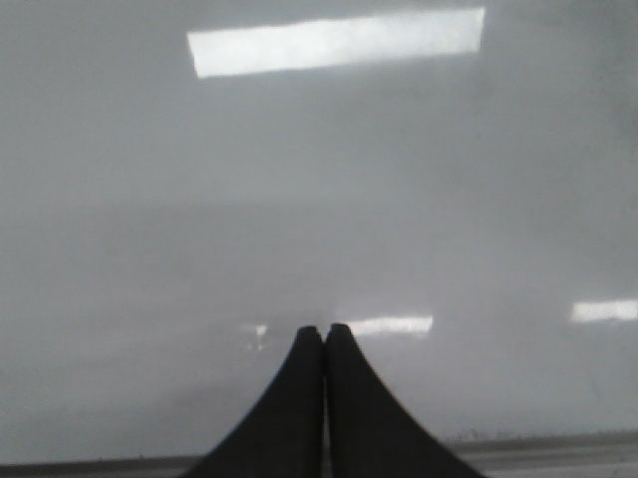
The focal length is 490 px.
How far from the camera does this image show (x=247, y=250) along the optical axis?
0.179 m

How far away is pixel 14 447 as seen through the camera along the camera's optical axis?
0.165 metres

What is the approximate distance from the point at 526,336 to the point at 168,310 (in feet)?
0.424

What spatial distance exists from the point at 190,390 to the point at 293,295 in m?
0.048

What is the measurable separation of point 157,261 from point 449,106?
124 mm

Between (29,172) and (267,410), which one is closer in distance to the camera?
(267,410)

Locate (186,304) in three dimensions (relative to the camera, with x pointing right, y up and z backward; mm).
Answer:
(-49, -27, -175)

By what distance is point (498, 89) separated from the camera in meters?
0.190

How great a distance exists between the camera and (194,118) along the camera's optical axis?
0.185 metres

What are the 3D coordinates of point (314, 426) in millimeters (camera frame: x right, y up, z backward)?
(-1, -31, -76)

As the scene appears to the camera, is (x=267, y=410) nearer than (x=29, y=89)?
Yes

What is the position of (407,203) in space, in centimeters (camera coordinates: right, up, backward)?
(3.2, 0.9, -18.3)

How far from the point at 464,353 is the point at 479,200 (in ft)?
0.185

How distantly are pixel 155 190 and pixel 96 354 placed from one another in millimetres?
61

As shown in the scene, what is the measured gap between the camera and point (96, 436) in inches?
6.52

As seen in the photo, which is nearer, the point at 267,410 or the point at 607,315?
the point at 267,410

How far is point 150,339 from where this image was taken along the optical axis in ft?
0.570

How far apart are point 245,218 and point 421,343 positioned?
78 mm

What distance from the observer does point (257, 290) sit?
17.7 cm

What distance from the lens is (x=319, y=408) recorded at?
0.084 metres

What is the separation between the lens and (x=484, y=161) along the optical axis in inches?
7.30
